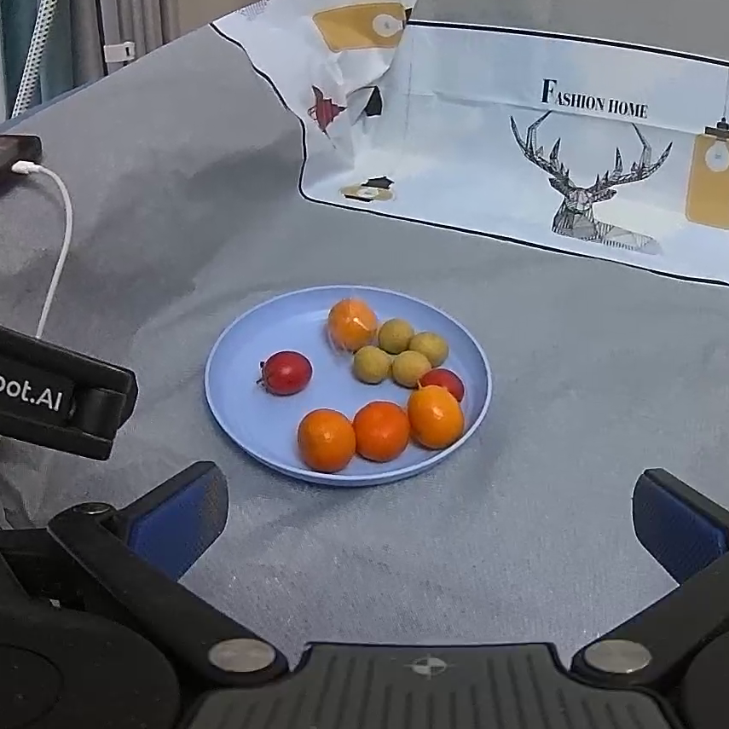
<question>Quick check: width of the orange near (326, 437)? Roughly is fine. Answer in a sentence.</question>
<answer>It's about 3 centimetres across.</answer>
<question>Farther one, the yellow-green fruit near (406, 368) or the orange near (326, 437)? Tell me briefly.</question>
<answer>the yellow-green fruit</answer>
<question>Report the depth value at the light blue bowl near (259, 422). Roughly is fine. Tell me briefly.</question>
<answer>About 41 centimetres.</answer>
